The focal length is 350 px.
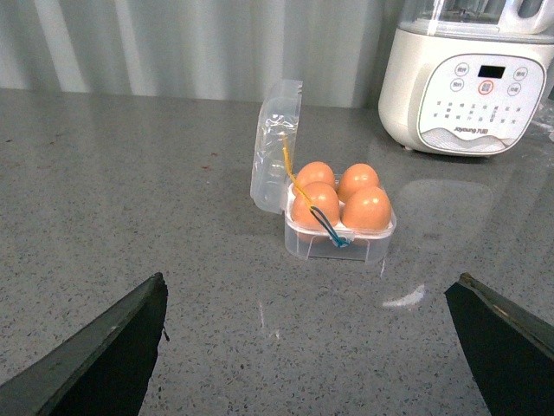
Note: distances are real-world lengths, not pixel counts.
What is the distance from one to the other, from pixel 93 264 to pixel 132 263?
0.104ft

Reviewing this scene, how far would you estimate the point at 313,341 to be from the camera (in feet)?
0.795

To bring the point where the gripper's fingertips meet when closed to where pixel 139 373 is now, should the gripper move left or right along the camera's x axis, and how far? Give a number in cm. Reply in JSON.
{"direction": "left", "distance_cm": 4.2}

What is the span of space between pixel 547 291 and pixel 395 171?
235 mm

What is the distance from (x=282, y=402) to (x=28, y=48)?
857 mm

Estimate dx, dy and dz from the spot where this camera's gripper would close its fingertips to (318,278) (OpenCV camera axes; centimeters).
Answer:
(2.7, 3.4, 19.3)

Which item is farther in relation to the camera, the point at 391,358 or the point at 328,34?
the point at 328,34

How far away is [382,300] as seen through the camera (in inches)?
10.96

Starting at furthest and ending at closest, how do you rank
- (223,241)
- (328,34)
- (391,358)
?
(328,34)
(223,241)
(391,358)

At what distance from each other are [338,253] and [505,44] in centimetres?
35.5

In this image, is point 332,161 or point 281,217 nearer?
point 281,217

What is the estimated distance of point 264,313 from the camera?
0.262 meters

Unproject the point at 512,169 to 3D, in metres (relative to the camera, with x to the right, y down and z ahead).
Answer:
(0.350, -0.065, 0.507)

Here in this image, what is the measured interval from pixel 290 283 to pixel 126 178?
10.35 inches

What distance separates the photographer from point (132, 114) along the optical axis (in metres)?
0.643

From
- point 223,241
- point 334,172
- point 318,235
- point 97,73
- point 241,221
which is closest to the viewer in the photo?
point 318,235

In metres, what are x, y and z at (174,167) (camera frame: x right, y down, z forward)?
(-0.136, -0.061, 0.460)

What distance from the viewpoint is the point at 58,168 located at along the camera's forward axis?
444 millimetres

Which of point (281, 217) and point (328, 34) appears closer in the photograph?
point (281, 217)

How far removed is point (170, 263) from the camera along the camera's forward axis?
30.2 cm

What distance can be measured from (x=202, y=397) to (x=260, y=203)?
0.157 m

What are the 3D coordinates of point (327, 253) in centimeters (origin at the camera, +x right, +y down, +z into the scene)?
(4.6, 3.6, 31.0)

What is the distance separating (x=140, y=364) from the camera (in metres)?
0.084

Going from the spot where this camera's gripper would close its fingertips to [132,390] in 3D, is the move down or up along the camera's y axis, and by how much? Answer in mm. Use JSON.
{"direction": "down", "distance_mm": 20}

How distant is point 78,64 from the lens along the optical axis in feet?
2.375

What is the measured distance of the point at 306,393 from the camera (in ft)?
0.692

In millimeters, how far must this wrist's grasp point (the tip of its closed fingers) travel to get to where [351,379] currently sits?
151
